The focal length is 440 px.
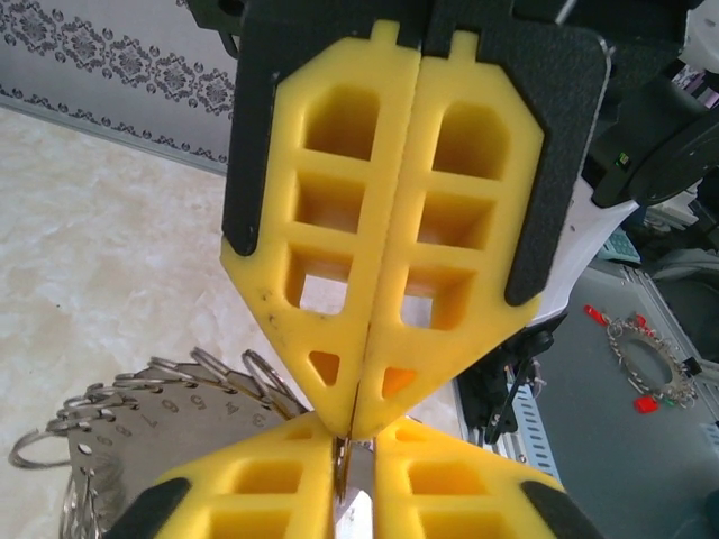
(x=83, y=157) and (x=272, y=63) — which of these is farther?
(x=83, y=157)

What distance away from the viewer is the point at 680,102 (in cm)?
26.5

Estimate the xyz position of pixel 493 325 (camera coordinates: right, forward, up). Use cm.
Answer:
(2.2, 7.0, -0.8)

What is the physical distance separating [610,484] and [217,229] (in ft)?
1.942

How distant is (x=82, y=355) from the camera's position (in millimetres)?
405

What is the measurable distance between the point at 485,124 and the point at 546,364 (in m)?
0.658

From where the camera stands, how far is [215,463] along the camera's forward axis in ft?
0.226

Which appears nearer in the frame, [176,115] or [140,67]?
[140,67]

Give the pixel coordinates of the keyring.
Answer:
(124, 438)

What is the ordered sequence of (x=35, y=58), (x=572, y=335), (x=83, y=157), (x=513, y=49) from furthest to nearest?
(x=572, y=335) > (x=35, y=58) > (x=83, y=157) > (x=513, y=49)

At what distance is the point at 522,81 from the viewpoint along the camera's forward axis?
0.062m

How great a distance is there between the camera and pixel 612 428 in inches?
24.15

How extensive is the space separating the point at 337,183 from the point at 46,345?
1.432 feet

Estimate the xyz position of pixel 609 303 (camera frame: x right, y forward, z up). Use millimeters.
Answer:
(488, 832, -58)

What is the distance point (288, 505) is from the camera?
0.193 ft

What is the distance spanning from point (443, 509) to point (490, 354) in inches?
20.32

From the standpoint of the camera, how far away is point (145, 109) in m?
0.665

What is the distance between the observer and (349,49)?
0.206 ft
